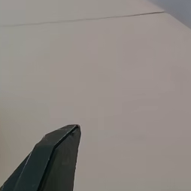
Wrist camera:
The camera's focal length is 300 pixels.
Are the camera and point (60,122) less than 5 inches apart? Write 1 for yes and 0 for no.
0
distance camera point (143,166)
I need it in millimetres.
Approximately 216 millimetres.
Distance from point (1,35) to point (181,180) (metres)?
Best guess: 0.311 metres.
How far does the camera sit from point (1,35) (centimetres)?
41.3 centimetres.
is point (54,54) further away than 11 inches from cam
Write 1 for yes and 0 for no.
1
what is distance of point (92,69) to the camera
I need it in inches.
I'd say 13.4 inches.
